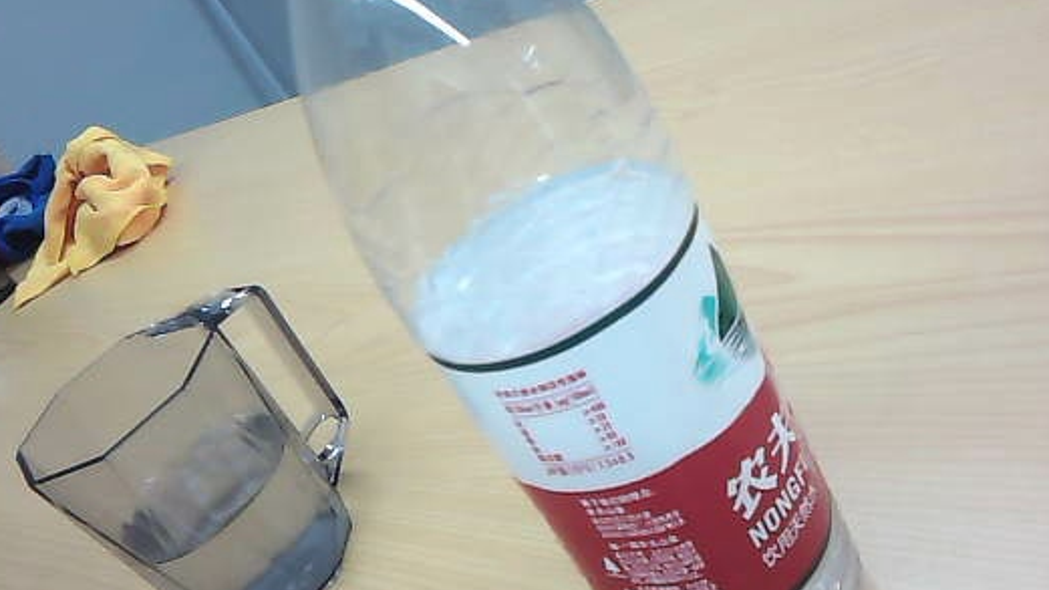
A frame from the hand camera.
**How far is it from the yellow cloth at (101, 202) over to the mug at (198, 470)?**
60.5 cm

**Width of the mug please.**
12.2 cm

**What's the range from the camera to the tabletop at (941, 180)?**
34.7 cm

